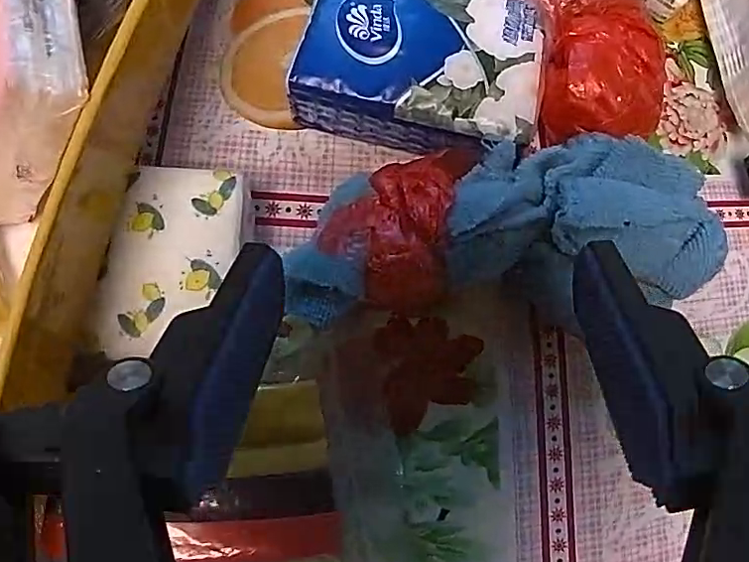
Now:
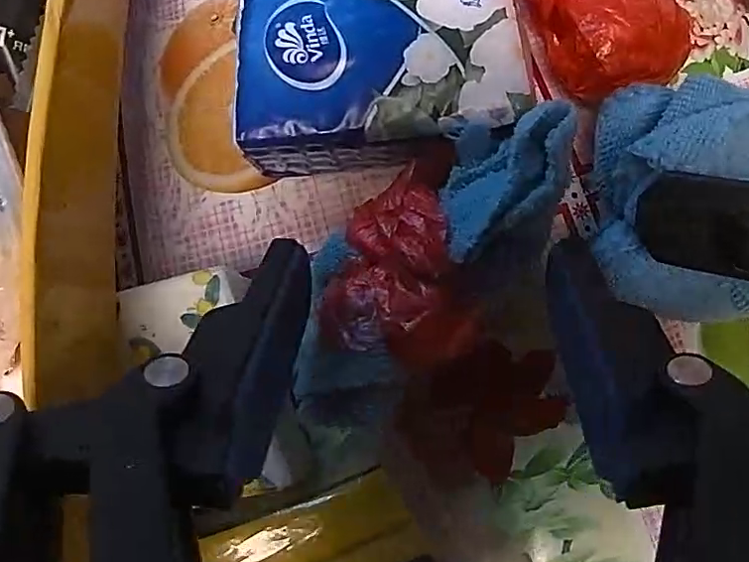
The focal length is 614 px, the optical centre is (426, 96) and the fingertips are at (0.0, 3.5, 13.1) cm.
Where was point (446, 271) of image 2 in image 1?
[441, 237]
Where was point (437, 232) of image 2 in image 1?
[444, 205]
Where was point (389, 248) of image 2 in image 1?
[401, 201]
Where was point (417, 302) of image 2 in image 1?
[399, 244]
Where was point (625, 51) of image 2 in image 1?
[617, 116]
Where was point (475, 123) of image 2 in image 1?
[487, 133]
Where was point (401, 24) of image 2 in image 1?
[450, 36]
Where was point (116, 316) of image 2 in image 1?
[130, 183]
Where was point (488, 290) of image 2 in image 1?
[459, 270]
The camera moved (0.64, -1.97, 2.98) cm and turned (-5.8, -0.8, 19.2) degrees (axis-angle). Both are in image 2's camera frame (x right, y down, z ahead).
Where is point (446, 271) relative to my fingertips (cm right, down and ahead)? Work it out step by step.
In image 1: (441, 237)
Lens distortion: small
Without the rotation = (441, 237) rotated by (5.8, 0.8, -19.2) degrees = (484, 160)
Parallax in y = 160 − 271 = -111 px
Pixels from centre = 160 − 96 = 64 px
Depth = (focal length × move down − pixels from centre × move ahead) / parallax = (614 × (-1.97) − 64 × 2.98) / (-111) = (-1209.58 − 190.72) / (-111) = -1400.3 / (-111) = 12.6 cm
Right of the camera = (x − centre x) × depth / focal length = (446 − 426) × 12.6 / 614 = 0.4 cm
Down from the camera = (y − centre y) × depth / focal length = (271 − 96) × 12.6 / 614 = 3.6 cm
From the fingertips = (right, down, depth) − fingertips = (0.4, 3.6, 12.6) − (0.0, 3.5, 13.1) = (0.4, 0.1, -0.5) cm
Between the fingers? yes
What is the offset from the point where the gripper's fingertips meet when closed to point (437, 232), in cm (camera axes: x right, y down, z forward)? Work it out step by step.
In image 1: (444, 205)
Lens distortion: small
Without the rotation = (444, 205) rotated by (5.8, 0.8, -19.2) degrees = (476, 130)
Parallax in y = 130 − 232 = -102 px
Pixels from centre = 130 − 96 = 34 px
Depth = (focal length × move down − pixels from centre × move ahead) / parallax = (614 × (-1.97) − 34 × 2.98) / (-102) = (-1209.58 − 101.32) / (-102) = -1310.9 / (-102) = 12.9 cm
Right of the camera = (x − centre x) × depth / focal length = (437 − 426) × 12.9 / 614 = 0.2 cm
Down from the camera = (y − centre y) × depth / focal length = (232 − 96) × 12.9 / 614 = 2.9 cm
From the fingertips = (right, down, depth) − fingertips = (0.2, 2.9, 12.9) − (0.0, 3.5, 13.1) = (0.2, -0.6, -0.2) cm
Between the fingers? yes
